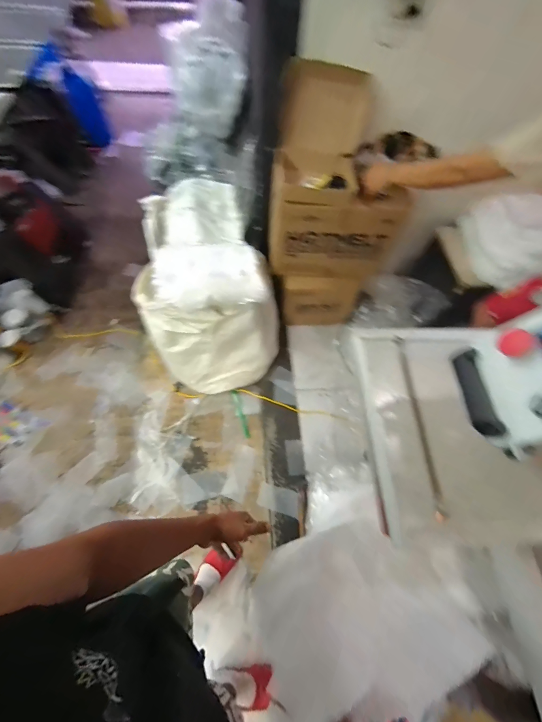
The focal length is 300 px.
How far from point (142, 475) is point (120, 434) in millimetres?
243

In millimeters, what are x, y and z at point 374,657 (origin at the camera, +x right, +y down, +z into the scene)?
(191, 550, 549)

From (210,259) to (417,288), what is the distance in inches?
44.04

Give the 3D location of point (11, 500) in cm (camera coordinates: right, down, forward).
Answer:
(-114.3, 61.7, 130.7)

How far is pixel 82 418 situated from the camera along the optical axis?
153.3cm

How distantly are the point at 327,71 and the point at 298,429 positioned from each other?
4.562ft

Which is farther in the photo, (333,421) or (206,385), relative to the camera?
(206,385)

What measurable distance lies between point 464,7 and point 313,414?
4.711 feet

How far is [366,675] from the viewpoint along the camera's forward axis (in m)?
0.529

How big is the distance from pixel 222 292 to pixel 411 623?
3.950 ft

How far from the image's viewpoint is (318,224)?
1.259 meters

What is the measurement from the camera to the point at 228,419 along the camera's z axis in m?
1.542

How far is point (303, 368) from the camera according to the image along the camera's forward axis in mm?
1648

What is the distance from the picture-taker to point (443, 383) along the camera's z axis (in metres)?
0.585

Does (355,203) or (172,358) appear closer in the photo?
(355,203)

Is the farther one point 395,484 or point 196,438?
point 196,438

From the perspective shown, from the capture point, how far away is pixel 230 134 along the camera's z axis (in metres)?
2.166

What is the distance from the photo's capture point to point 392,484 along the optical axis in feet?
1.719

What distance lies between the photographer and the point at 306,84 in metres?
1.047

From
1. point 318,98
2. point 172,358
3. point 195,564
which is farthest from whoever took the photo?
point 172,358

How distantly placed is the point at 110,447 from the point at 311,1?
6.040 feet

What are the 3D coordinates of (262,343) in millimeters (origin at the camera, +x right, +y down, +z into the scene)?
(-45, -88, 1487)

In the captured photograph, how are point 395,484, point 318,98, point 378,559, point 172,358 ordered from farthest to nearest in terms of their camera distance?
point 172,358 → point 318,98 → point 378,559 → point 395,484
